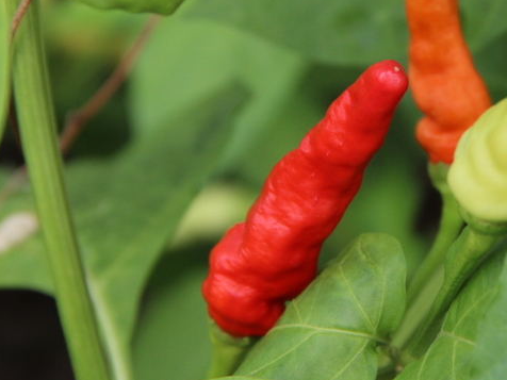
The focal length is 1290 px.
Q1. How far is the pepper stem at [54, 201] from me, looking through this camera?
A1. 16.0 cm.

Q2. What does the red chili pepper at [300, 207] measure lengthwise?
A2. 3.8 cm.

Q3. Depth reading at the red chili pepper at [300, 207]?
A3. 15.3 cm.

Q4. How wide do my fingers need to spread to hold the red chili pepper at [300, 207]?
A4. 1.0 cm.

